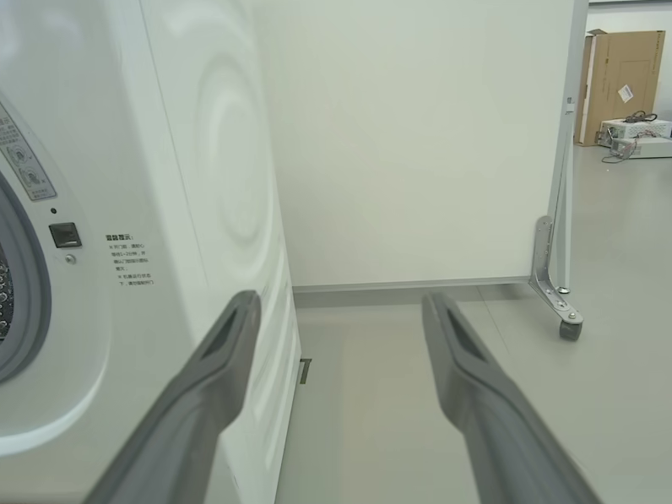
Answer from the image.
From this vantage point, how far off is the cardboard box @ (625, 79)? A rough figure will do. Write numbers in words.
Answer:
Three hundred twenty-six centimetres
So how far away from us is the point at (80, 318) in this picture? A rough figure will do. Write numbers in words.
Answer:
Thirty-nine centimetres
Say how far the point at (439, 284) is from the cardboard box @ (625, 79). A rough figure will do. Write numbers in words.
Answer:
Three hundred fifteen centimetres
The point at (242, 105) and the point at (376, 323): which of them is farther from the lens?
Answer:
The point at (376, 323)
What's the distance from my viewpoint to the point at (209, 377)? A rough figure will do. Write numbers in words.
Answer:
Eight centimetres
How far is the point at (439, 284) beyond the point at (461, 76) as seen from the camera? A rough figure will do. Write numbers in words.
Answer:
Twenty centimetres
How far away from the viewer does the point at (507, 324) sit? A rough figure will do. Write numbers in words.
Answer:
One hundred five centimetres
